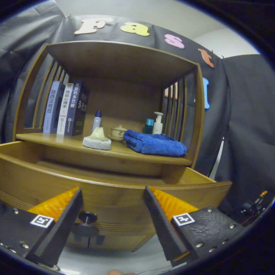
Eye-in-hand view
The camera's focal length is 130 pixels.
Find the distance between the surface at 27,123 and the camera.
48.0 cm.
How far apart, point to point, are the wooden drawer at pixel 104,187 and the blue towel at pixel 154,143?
23.0 cm.
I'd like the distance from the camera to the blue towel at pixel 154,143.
34.4 cm.
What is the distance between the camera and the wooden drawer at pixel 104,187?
13.6 cm.
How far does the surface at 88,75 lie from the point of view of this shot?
56.2 cm.
